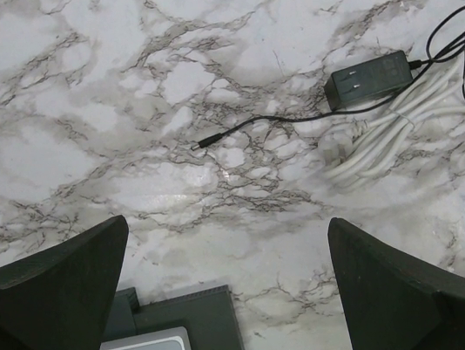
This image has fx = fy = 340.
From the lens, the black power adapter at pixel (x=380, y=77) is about 32.5 centimetres away.
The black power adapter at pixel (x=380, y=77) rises 4.8 centimetres from the table.
